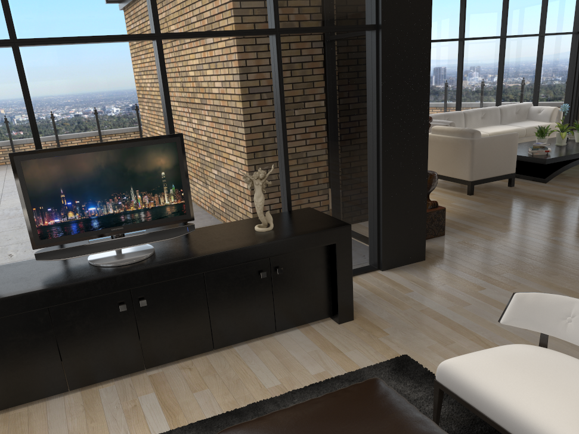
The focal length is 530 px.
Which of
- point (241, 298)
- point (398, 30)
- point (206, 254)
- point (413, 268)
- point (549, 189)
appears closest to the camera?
point (206, 254)

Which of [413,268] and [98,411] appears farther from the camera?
[413,268]

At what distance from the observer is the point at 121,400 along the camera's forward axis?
3044 millimetres

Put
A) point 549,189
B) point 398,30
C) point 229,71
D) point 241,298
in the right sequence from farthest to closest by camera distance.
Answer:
1. point 549,189
2. point 398,30
3. point 229,71
4. point 241,298

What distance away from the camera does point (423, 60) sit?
4.45 m

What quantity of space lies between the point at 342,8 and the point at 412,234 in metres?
1.99

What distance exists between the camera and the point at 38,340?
2986 millimetres

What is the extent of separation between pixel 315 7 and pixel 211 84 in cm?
98

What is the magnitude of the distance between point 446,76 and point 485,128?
117 centimetres

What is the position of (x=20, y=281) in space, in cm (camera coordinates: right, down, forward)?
(-154, 37, 300)

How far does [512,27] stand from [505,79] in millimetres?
897

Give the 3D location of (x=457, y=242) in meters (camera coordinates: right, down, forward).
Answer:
(1.71, 0.26, 5.38)

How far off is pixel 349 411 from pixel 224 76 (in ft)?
8.65

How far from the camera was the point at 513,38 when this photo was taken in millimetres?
10121

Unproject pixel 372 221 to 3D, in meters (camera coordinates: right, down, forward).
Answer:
(0.74, 0.04, 4.71)

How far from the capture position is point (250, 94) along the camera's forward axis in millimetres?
3973

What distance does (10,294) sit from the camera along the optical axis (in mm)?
2811

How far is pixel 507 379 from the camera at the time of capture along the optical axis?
2.24 meters

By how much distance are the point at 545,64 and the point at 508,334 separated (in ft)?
28.8

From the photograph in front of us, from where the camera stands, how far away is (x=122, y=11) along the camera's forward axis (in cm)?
349

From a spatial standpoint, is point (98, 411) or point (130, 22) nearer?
point (98, 411)

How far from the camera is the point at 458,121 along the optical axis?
31.2 ft

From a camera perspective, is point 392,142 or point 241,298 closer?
point 241,298
